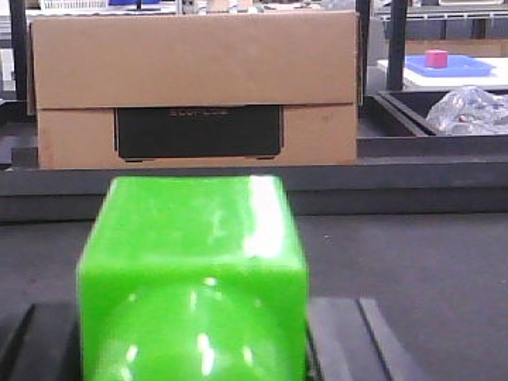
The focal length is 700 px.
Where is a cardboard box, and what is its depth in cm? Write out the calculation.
Location: (191, 91)
Edge pixels: (35, 93), (354, 88)
Size in pixels = sqrt((354 - 35)^2 + (93 - 88)^2) = 319 px
True size ≈ 45.2 cm
Depth = focal length * true size / size in pixels = 700 * 45.2 / 319 = 99.2 cm
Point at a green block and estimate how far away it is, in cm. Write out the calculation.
Location: (194, 274)
Edge pixels: (81, 346), (303, 348)
Size in pixels = sqrt((303 - 81)^2 + (348 - 346)^2) = 222 px
True size ≈ 2.8 cm
Depth = focal length * true size / size in pixels = 700 * 2.8 / 222 = 8.8 cm
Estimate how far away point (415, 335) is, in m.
0.70
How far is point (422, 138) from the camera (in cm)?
125.2
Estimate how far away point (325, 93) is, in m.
1.00
